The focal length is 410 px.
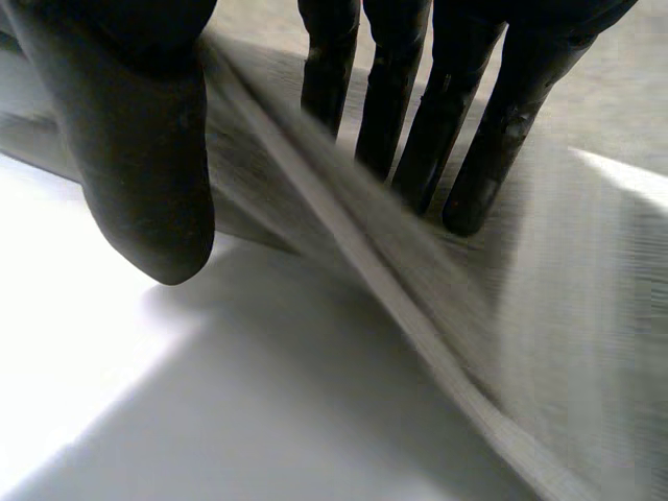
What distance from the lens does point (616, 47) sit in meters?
0.500

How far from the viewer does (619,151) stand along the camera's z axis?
0.540 metres

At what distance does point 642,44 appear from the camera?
49.0 centimetres

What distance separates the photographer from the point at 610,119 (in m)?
0.531

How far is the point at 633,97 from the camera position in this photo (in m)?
0.513

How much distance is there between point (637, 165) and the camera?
538 mm

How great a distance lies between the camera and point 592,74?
52.0 cm

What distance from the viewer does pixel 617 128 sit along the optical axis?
0.532 metres

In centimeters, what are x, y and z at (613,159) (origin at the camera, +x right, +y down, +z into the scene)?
(37.9, -11.8, 54.6)

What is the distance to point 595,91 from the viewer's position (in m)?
0.525

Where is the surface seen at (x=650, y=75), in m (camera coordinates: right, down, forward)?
(0.391, -0.210, 0.498)
